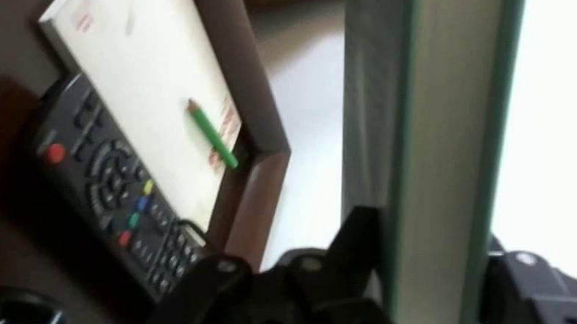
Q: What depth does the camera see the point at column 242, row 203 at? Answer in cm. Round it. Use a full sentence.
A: The image puts the point at column 242, row 203 at a depth of 45 centimeters.
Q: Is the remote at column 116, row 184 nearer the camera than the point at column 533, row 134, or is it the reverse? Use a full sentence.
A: Comparing how far the remote at column 116, row 184 and the point at column 533, row 134 are from the camera, the nearer is the remote at column 116, row 184.
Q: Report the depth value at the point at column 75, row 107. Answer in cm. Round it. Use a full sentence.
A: The point at column 75, row 107 is at a depth of 24 centimeters.
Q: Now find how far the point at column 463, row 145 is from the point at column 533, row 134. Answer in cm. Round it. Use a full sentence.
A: The distance of the point at column 533, row 134 from the point at column 463, row 145 is about 51 centimeters.
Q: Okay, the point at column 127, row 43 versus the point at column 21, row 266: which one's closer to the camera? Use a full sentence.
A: From the camera's viewpoint, the closer of the point at column 127, row 43 and the point at column 21, row 266 is the point at column 21, row 266.
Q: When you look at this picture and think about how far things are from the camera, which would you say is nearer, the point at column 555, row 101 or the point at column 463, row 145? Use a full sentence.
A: The nearer to the camera, of the point at column 555, row 101 and the point at column 463, row 145, is the point at column 463, row 145.
